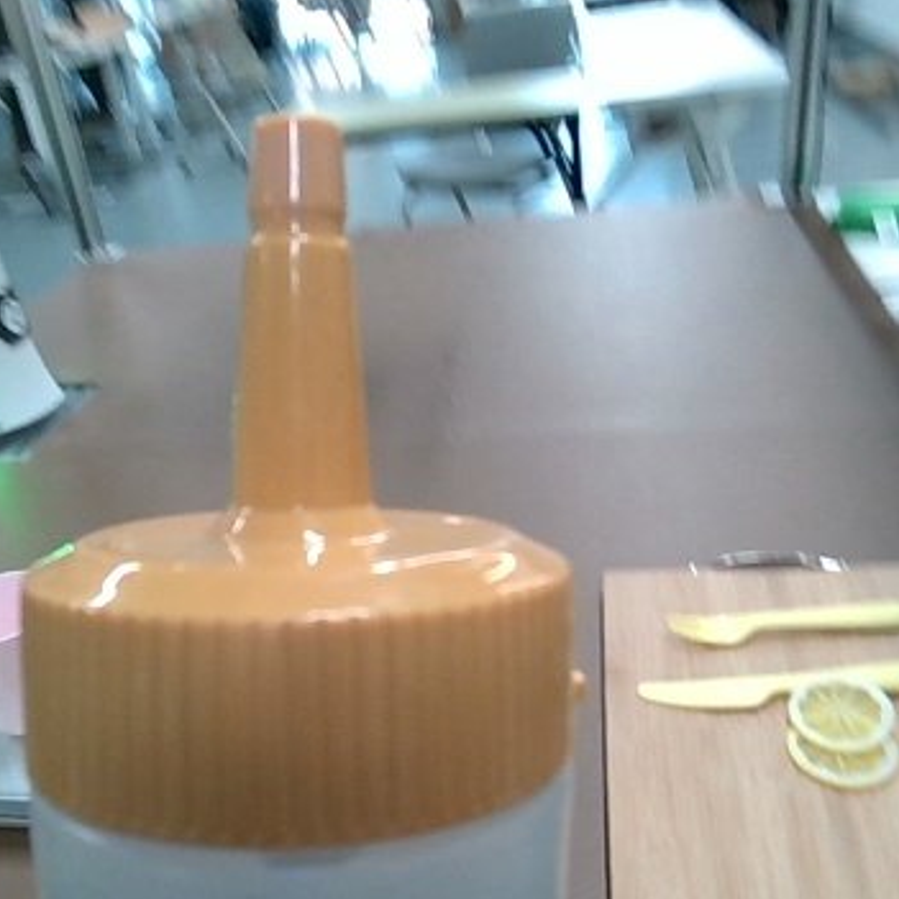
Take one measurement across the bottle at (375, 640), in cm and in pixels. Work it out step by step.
Real size ≈ 4.8 cm
Opposite edges: (24, 640), (569, 640)
Size in the image = 569 - 24 = 545 px
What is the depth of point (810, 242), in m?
1.336
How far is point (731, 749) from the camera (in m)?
0.569
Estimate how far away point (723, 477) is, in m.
0.853
